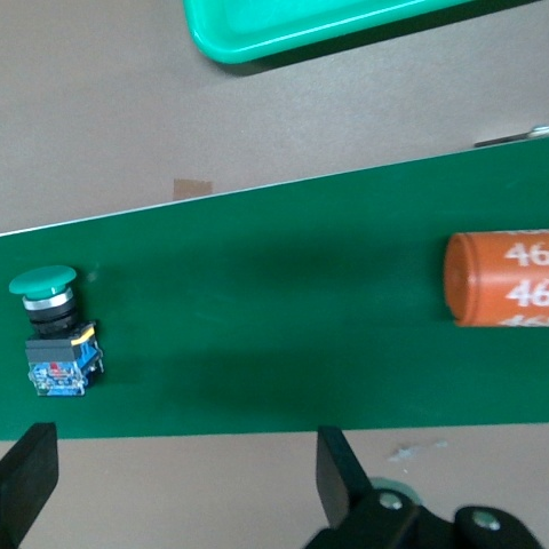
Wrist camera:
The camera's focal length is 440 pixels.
in-hand camera vertical offset from the tool axis to the green button located at (42, 283): Up: 4.4 centimeters
hand lateral shift for the shallow green plastic tray located at (233, 31): Right: 2.1 centimeters
required vertical end effector shift to the shallow green plastic tray located at (233, 31), wrist frame: Up: 20.3 centimeters
